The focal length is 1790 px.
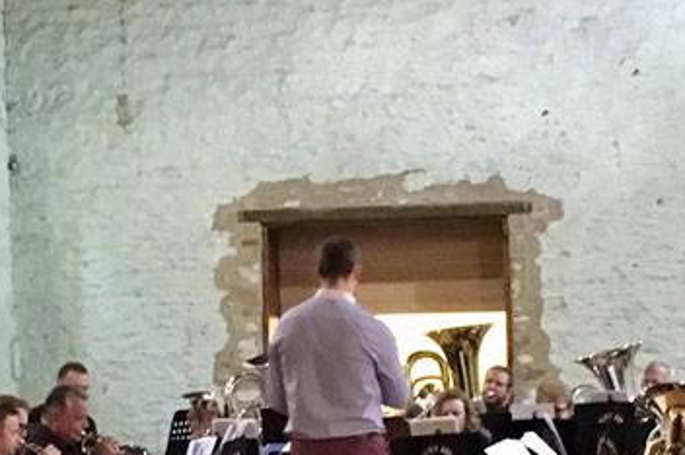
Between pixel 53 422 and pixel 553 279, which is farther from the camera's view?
pixel 553 279

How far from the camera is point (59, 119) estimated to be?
12739 mm

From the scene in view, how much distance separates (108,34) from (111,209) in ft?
4.09

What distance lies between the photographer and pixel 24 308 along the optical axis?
41.9 feet

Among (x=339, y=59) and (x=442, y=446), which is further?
(x=339, y=59)

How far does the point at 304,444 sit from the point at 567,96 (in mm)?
6488

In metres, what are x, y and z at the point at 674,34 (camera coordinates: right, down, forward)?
(2.23, -1.30, 12.01)

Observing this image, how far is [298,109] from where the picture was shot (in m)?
12.4

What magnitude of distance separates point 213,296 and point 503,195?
2.14 metres

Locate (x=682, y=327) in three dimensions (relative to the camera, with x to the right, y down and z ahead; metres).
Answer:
(2.28, 0.67, 11.99)

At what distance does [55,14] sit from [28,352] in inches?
95.2

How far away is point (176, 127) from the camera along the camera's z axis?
41.2 ft

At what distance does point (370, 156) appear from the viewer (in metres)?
12.3

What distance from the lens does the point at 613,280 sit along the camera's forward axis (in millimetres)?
12077

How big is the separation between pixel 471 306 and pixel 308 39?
7.13ft

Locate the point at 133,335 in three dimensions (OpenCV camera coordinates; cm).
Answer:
(-147, 76, 1259)

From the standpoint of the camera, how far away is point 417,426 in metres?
6.89

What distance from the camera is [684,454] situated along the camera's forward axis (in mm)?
6901

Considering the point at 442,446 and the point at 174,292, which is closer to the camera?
the point at 442,446

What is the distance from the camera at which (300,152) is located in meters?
12.4

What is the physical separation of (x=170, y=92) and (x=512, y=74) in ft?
7.88
